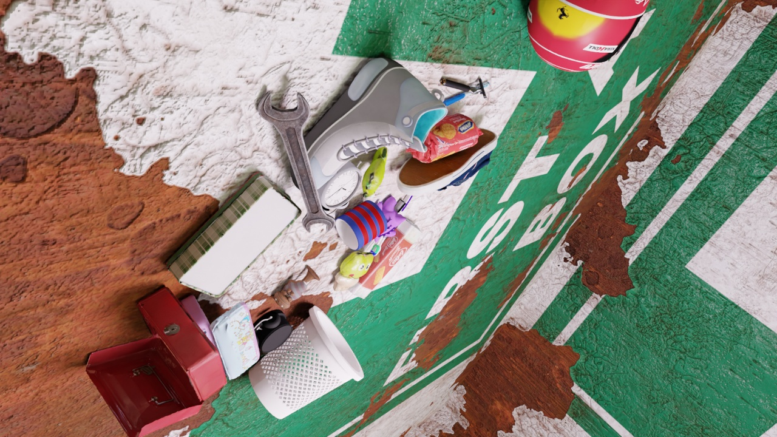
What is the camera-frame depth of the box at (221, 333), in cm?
99.4
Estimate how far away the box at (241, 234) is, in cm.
87.8
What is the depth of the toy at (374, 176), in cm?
102.7
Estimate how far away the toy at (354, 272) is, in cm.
126.3
